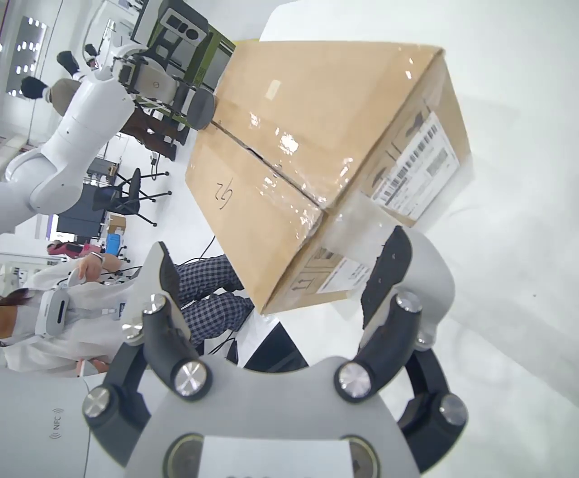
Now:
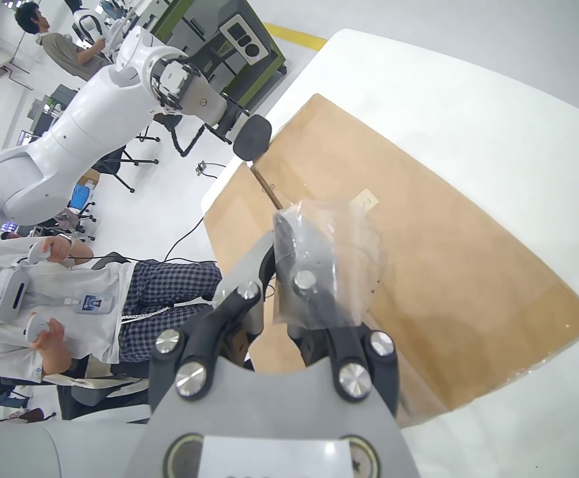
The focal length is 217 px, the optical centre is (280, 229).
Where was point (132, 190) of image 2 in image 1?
[154, 224]
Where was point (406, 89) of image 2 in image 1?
[333, 29]
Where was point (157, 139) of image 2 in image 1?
[167, 173]
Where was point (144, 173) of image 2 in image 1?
[162, 206]
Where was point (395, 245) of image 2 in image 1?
[293, 102]
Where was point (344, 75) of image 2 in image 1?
hidden
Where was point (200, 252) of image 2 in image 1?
hidden
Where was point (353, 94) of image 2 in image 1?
hidden
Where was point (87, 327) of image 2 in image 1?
hidden
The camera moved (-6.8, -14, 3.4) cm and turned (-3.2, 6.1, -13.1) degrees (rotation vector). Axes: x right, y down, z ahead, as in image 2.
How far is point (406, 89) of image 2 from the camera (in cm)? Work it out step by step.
In image 1: (333, 29)
Lens distortion: too large to triangulate
Estimated depth ~ 35.4 cm
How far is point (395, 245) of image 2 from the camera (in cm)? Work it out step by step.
In image 1: (293, 102)
Lens distortion: small
With the camera's turn undone = (293, 102) rotated by (3.2, -6.1, 13.1) degrees = (301, 90)
Shift in y = 90 - 245 = -155 px
Pixels from centre = 90 - 229 = -139 px
Depth = (focal length * move down - pixels from centre * move ahead) / shift = (217 * (-14) - (-139) * 3.4) / (-155) = (-3038 - (-472.6)) / (-155) = -2565.4 / (-155) = 16.6 cm
